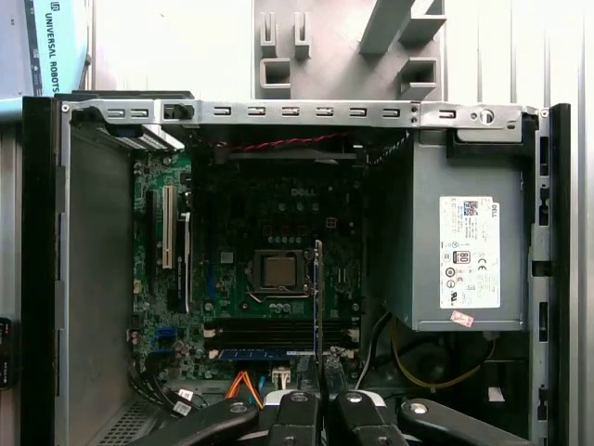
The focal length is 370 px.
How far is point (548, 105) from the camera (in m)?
0.412
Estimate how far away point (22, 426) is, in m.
0.236
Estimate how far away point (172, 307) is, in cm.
38.9
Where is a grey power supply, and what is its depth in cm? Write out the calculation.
Location: (464, 242)
Edges: (451, 157), (451, 330)
Size in pixels = 330 - 157 = 173 px
Real size: about 12.0 cm
Distance = focal length * real size / size in pixels = 370 * 12.0 / 173 = 25.7 cm
